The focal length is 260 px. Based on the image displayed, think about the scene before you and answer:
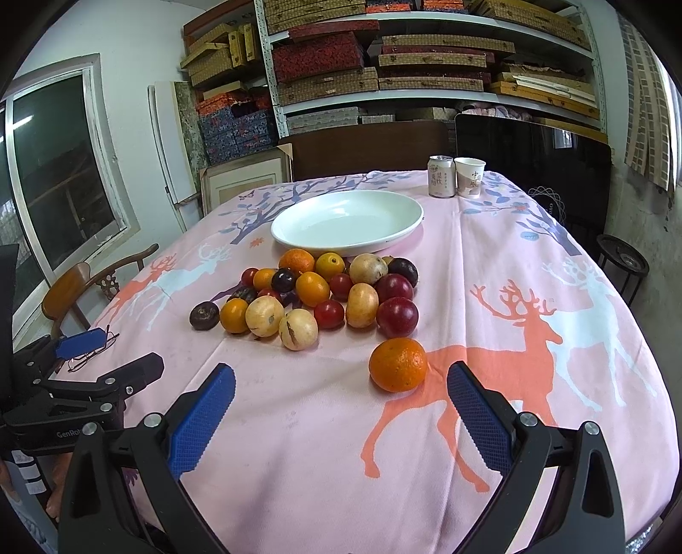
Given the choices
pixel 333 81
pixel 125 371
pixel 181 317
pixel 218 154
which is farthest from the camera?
pixel 218 154

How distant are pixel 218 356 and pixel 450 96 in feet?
4.58

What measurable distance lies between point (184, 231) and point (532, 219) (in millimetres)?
1709

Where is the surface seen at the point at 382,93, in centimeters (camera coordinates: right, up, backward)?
(19.7, 96.7, -100.8)

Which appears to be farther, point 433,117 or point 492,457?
point 433,117

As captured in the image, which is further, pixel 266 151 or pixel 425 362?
pixel 266 151

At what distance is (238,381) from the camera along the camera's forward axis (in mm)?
224

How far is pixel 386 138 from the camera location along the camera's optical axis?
112.7cm

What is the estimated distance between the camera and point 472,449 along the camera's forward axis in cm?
14.2

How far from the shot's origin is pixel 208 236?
52.8 centimetres

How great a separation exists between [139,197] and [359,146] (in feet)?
4.00

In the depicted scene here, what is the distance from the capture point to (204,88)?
116.9 cm

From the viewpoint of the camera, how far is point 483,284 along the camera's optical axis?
10.95 inches

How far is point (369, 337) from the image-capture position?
250mm

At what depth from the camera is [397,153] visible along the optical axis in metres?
1.15

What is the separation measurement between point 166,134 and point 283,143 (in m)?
0.74

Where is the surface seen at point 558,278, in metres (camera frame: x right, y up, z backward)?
(0.283, 0.016, -0.259)
